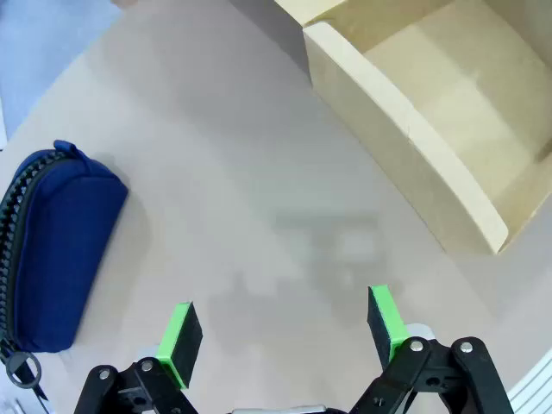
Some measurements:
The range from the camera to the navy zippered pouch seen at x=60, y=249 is 22.5 cm.
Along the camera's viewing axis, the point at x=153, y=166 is 27.5 cm out.
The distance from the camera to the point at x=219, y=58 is 27.7 cm.
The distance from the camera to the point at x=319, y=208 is 24.7 cm.
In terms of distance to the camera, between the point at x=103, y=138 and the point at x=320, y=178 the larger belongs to the point at x=103, y=138.
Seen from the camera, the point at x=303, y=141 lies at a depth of 25.5 cm.
